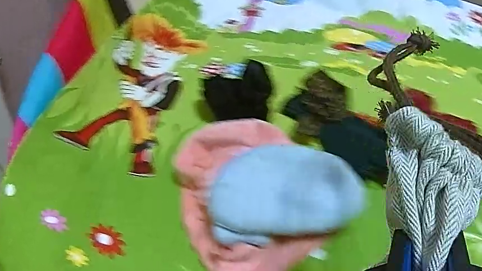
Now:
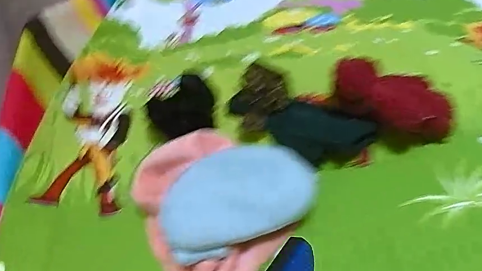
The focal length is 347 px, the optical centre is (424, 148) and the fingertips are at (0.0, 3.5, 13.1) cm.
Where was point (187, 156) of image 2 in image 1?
[240, 140]
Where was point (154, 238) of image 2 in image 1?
[189, 209]
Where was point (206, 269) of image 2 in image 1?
[241, 253]
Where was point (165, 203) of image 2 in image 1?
[214, 179]
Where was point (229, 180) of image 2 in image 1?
[287, 174]
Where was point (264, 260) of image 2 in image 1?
[299, 257]
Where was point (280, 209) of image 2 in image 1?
[334, 214]
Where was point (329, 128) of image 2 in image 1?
[379, 149]
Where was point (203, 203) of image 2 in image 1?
[257, 190]
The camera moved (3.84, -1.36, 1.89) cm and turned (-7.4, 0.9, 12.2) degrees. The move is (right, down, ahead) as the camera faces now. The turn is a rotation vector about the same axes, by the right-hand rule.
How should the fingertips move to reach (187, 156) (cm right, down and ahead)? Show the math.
Match in image 1: (240, 140)
Lens distortion: too large to triangulate
Depth ≈ 23.2 cm
Right of the camera ≈ -19.1 cm
Down from the camera ≈ 0.6 cm
Offset = (right, down, depth) - fingertips = (-19.1, 0.6, 23.2) - (0.0, 3.5, 13.1) = (-19.1, -2.9, 10.1) cm
Between the fingers? no
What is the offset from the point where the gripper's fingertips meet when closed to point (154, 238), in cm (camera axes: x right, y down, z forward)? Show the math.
Match in image 1: (189, 209)
Lens distortion: too large to triangulate
Depth ≈ 20.5 cm
Right of the camera ≈ -21.3 cm
Down from the camera ≈ 7.0 cm
Offset = (right, down, depth) - fingertips = (-21.3, 7.0, 20.5) - (0.0, 3.5, 13.1) = (-21.3, 3.5, 7.4) cm
Between the fingers? no
